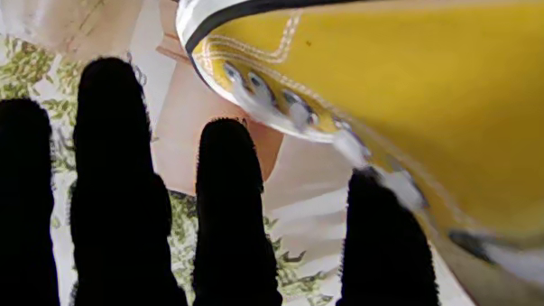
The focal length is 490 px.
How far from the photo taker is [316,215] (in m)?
0.360

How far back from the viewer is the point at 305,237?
0.360m

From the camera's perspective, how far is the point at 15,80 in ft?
0.839

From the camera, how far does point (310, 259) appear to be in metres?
0.362

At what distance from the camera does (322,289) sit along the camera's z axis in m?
0.366

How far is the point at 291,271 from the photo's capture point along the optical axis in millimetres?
359

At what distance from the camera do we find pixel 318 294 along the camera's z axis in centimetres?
36.6

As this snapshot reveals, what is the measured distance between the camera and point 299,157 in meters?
0.343
